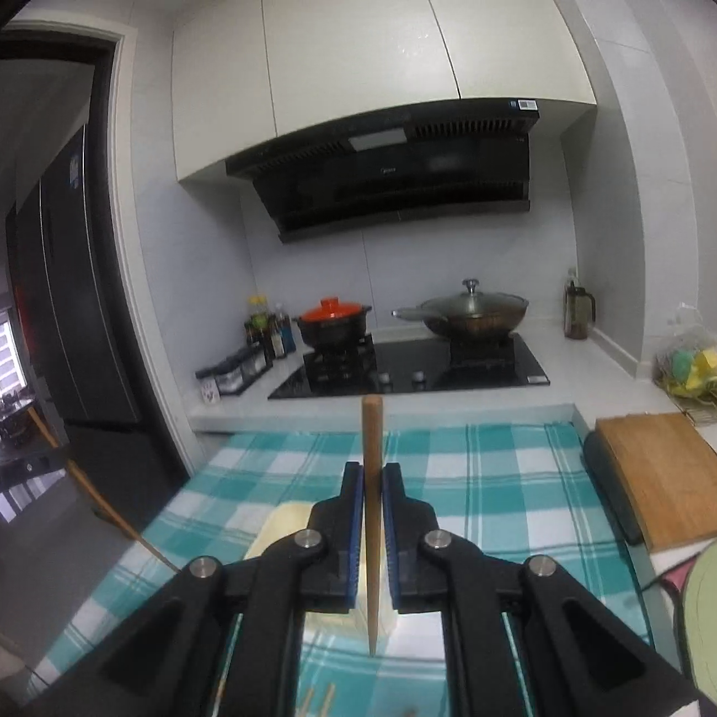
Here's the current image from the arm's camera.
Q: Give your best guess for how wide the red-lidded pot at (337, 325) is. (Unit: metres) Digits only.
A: 0.201
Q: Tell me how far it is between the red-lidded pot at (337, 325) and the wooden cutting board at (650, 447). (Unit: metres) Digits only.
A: 0.834
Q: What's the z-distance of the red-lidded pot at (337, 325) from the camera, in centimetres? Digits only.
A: 96.7
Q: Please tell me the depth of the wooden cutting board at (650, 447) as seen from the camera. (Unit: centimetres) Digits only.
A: 41.8
